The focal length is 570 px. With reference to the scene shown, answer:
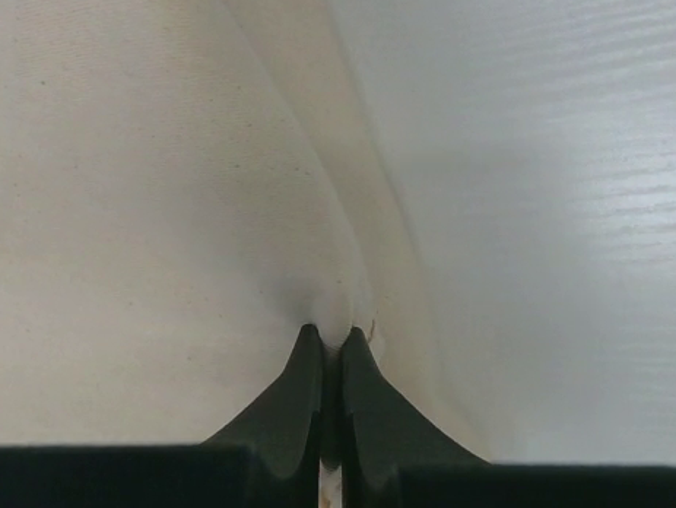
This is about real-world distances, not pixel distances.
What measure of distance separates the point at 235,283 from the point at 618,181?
4.86 inches

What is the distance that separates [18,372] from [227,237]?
10.9 cm

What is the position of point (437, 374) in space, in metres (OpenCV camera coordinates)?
(0.036, 0.044, 0.206)

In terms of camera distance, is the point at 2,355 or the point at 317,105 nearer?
the point at 317,105

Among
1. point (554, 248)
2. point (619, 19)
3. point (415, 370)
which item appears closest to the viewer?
point (619, 19)

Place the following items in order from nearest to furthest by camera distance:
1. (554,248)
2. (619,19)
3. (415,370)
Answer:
1. (619,19)
2. (554,248)
3. (415,370)

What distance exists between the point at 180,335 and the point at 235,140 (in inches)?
2.81

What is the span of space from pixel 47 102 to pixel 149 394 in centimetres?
10.7

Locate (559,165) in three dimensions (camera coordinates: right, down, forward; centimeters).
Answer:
(6.7, -2.7, 17.3)

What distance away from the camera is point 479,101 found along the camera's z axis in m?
0.174

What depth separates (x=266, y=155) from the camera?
177 mm

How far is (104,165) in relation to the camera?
0.610 ft

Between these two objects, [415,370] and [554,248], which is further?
[415,370]

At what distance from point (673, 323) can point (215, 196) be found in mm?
151

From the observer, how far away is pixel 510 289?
0.189 metres

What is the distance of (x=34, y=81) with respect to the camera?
18.0cm

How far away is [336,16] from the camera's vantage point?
178 mm

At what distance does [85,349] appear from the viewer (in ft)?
0.688

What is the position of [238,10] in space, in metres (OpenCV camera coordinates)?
(-0.029, -0.071, 0.168)

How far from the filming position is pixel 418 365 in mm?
203

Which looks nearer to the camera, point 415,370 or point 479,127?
point 479,127

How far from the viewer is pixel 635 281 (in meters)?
0.177

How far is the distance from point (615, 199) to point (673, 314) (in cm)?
4.2
